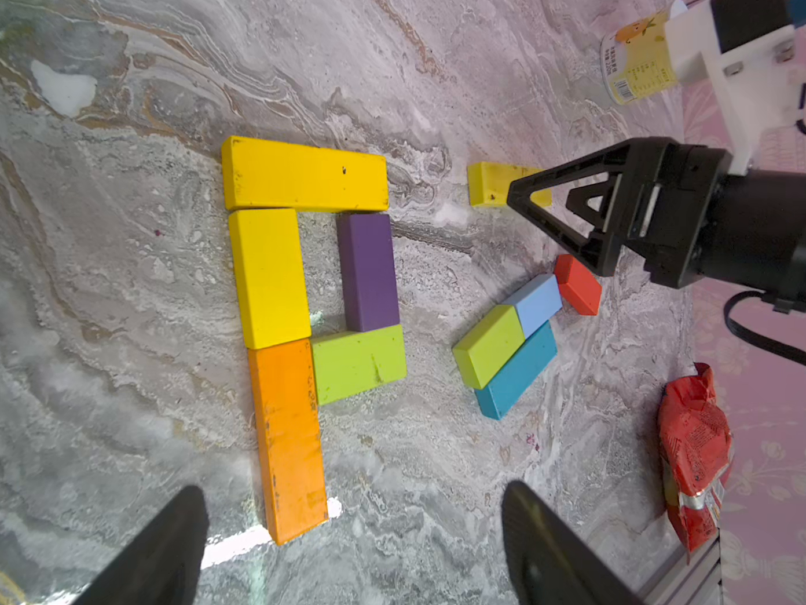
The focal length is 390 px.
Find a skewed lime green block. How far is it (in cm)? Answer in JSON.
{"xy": [357, 360], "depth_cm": 21.0}
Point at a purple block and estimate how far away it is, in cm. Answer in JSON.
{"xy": [365, 244], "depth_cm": 21.6}
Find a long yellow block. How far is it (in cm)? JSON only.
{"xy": [276, 174], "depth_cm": 18.8}
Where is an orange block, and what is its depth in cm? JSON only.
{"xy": [288, 429], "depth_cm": 18.7}
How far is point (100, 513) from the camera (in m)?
0.155
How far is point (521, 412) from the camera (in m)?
0.316
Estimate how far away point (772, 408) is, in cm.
54.3
